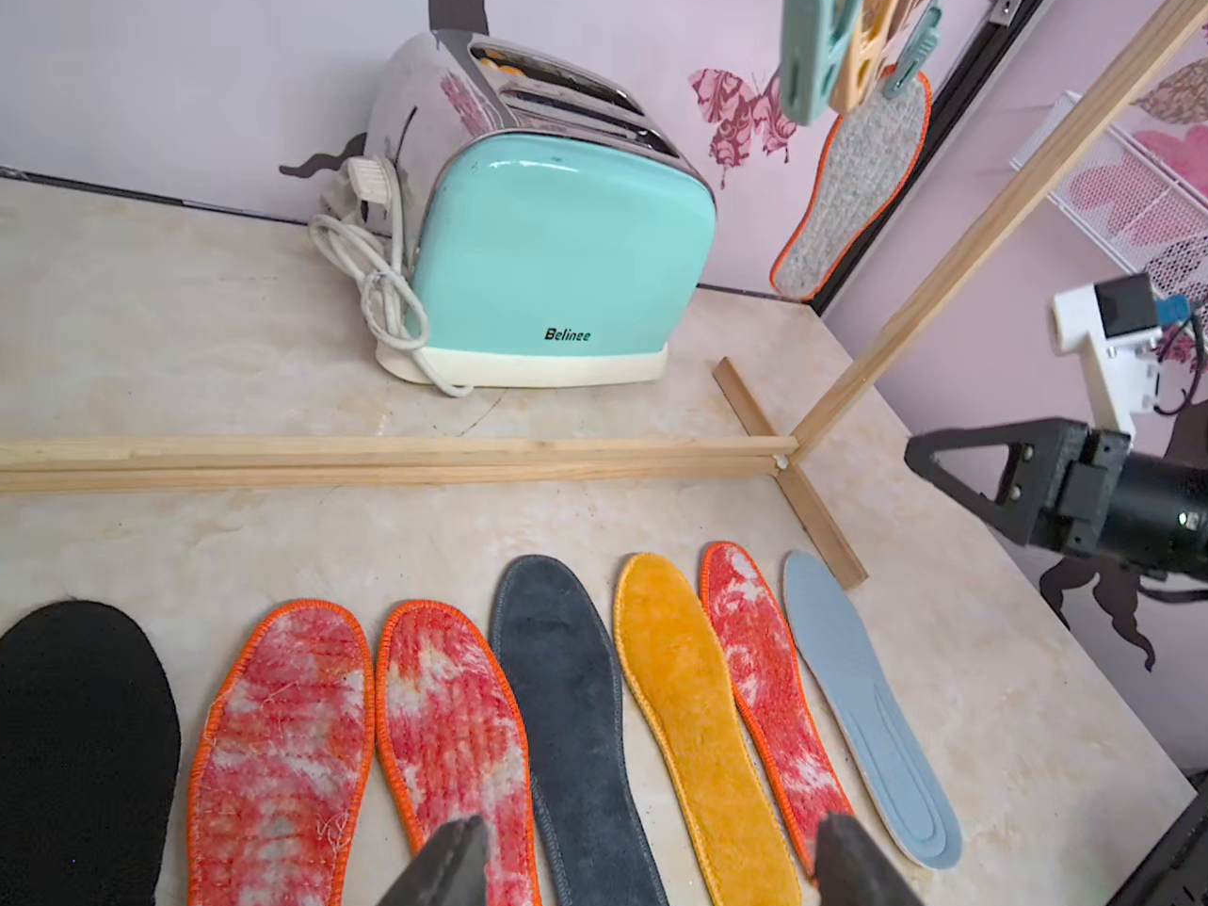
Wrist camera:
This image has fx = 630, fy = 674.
Q1. For this image, determine the depth of the toaster.
A. 3.6in B. 17.0in C. 7.8in
A1. B.

Q2. How much is the width of the toaster?
A. 5.8in B. 9.6in
A2. B.

